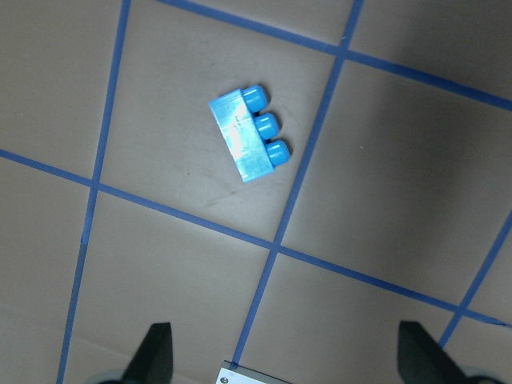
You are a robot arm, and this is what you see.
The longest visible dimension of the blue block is 93 mm.
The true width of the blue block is 58 mm.
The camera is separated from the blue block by 395 mm.
